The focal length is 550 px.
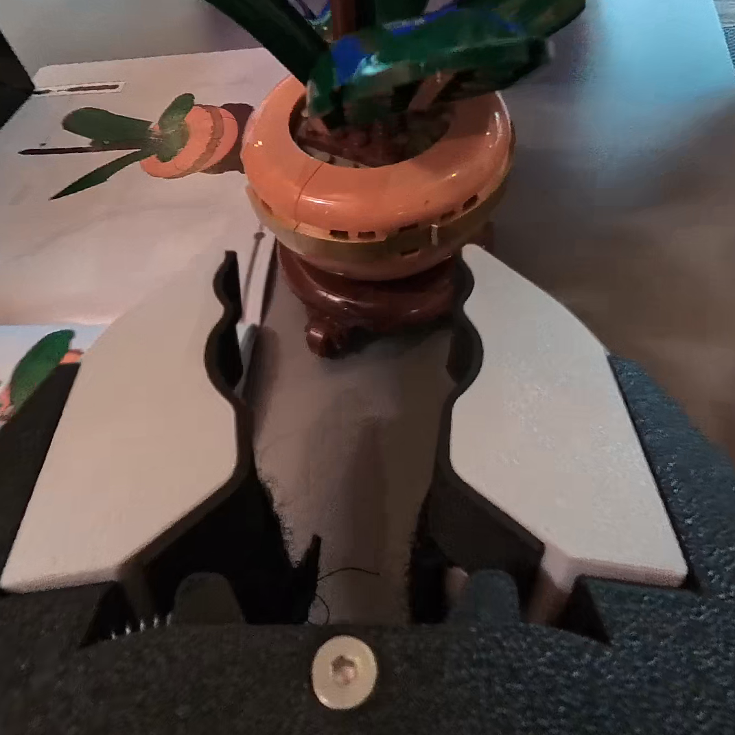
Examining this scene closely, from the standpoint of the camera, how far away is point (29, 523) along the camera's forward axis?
0.069 m

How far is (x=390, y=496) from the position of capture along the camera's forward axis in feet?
0.571

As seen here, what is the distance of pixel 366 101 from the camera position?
0.402 feet

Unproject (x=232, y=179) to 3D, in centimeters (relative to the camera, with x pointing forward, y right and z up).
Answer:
(24.8, -6.5, 9.1)

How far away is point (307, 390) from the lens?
0.193m

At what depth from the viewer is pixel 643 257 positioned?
0.207 m

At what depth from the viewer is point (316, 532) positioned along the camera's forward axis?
0.171m

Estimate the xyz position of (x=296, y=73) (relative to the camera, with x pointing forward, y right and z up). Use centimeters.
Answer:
(12.3, -1.7, 7.2)

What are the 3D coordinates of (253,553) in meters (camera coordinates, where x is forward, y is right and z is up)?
(0.170, -0.034, -0.052)

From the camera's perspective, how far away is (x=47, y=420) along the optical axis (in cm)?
8.1

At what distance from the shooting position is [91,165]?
0.263m

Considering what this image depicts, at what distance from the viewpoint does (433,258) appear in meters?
0.157
